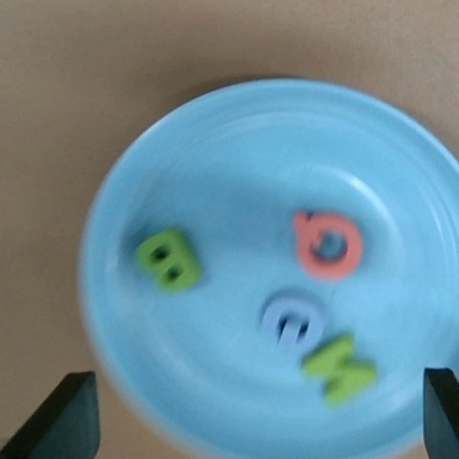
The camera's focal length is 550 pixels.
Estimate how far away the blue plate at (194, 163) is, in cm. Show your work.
Actual size ≈ 20.0 cm
Opposite edges: (149, 423), (430, 134)
Apparent size = √((430 − 149)² + (423 − 134)²) = 403 px
Distance from the camera = focal length × actual size ÷ apparent size = 550 × 20.0 ÷ 403 = 27.3 cm
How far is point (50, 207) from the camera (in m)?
0.288
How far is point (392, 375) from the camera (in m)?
0.282
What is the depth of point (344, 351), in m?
0.281
